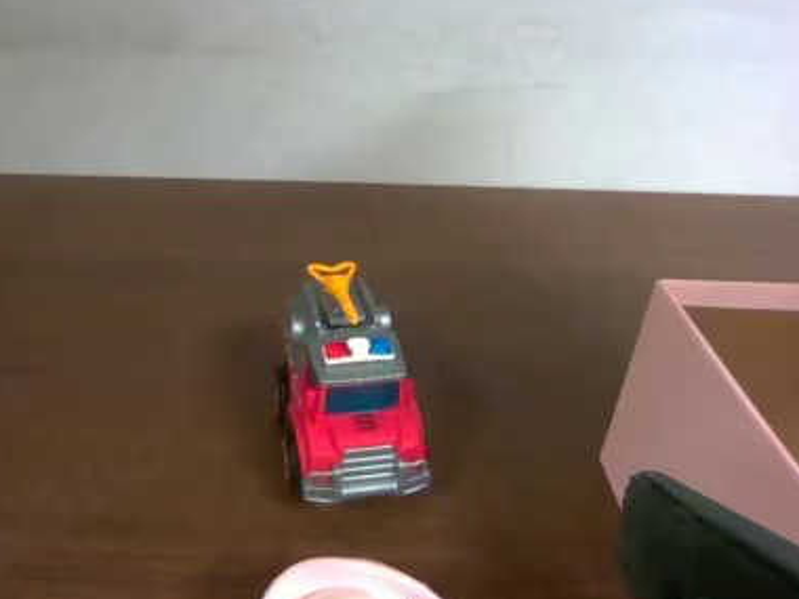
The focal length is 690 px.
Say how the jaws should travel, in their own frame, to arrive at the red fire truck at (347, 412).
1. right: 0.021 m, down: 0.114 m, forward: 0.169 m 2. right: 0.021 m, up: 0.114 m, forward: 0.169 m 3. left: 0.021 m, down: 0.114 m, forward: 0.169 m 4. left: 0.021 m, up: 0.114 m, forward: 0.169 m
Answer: 1
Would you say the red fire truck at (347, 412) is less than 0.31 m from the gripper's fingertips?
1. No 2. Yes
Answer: 2
